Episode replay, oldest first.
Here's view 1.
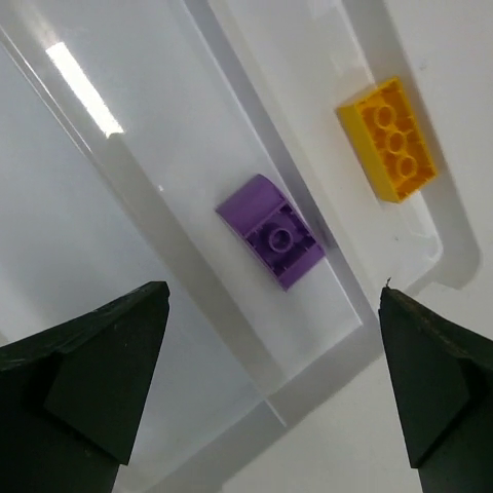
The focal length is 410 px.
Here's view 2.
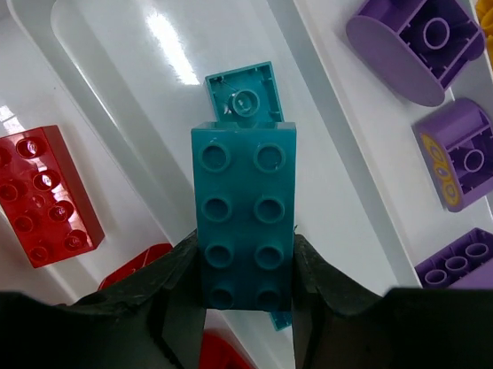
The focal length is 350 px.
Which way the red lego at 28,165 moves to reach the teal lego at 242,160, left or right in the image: right.
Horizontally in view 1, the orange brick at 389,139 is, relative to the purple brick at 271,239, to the right.
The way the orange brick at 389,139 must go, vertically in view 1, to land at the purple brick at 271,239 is down.
